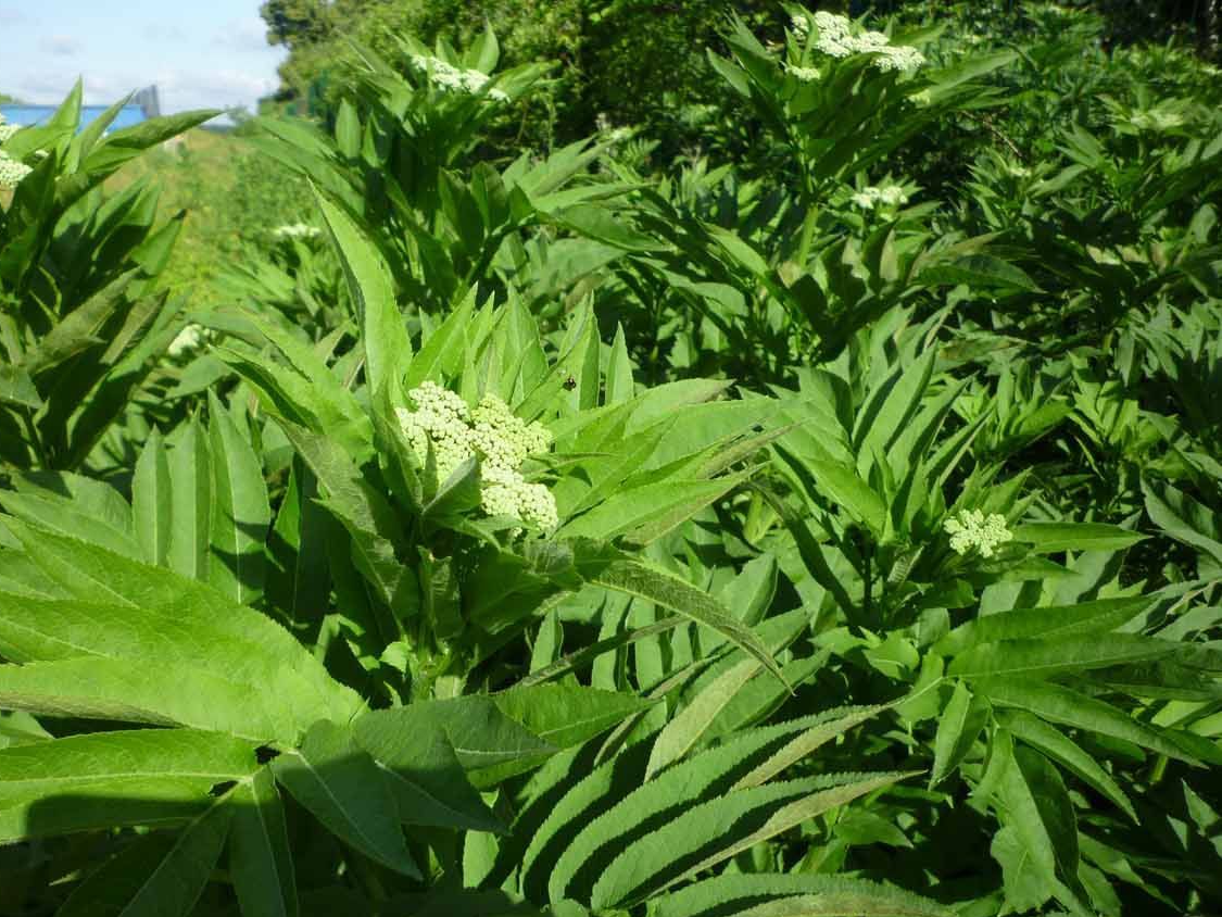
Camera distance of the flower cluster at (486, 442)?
The z-distance from the camera to the flower cluster at (486, 442) is 41.0cm.
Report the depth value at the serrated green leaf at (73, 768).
The distance between the lens and the serrated green leaf at (73, 768) is 38.6cm.
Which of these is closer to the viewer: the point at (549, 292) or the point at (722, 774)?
Measured from the camera, the closer of the point at (549, 292) and the point at (722, 774) is the point at (722, 774).
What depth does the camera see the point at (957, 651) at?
The distance from the camera to the point at (957, 651) is 47.4cm.
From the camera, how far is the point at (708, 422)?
The depth of the point at (708, 422) is 43.2cm.
